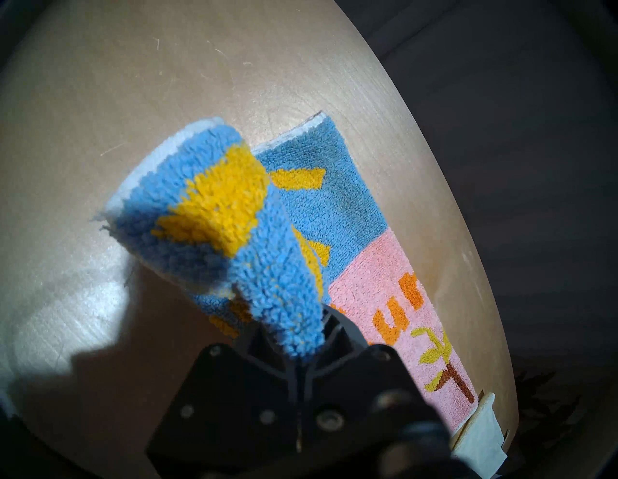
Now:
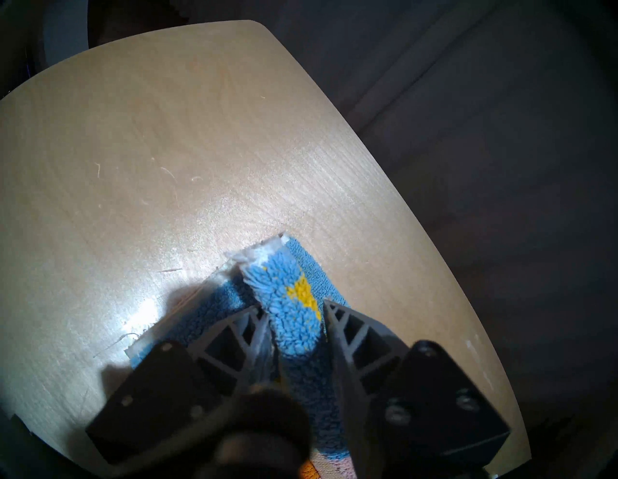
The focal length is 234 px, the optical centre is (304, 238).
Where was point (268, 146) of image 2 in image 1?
[306, 49]
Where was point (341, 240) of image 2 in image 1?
[368, 142]
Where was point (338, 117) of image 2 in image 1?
[361, 39]
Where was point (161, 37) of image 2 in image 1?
out of view
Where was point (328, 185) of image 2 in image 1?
[357, 93]
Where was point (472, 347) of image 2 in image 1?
[467, 261]
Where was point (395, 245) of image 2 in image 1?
[410, 158]
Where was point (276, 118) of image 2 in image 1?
[311, 28]
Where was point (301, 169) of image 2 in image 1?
[334, 74]
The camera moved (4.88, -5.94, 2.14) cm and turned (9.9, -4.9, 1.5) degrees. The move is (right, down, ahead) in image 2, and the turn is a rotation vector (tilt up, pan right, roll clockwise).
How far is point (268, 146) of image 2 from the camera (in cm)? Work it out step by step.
Same point in image 1: (306, 49)
Lens distortion: too large to triangulate
Depth: about 21.0 cm
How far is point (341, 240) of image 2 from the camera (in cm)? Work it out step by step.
Same point in image 1: (368, 142)
Lens distortion: small
Without the rotation = (368, 142) rotated by (-9.9, 4.9, -1.5) degrees = (384, 183)
Disparity in y = 183 - 240 = -57 px
Pixels from centre = 183 - 238 = -55 px
Depth = (focal length * move down - pixels from centre * move ahead) / disparity = (234 * (-5.94) - (-55) * 2.14) / (-57) = (-1389.96 - (-117.7)) / (-57) = -1272.26 / (-57) = 22.3 cm
